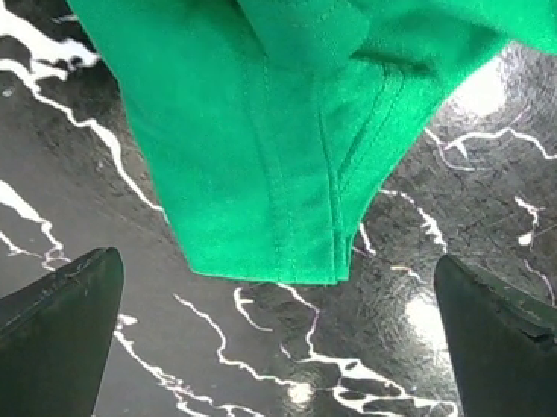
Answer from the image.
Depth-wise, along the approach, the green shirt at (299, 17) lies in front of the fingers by 3.3 cm.
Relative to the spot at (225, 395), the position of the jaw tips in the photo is higher.
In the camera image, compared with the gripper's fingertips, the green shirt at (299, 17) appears higher.
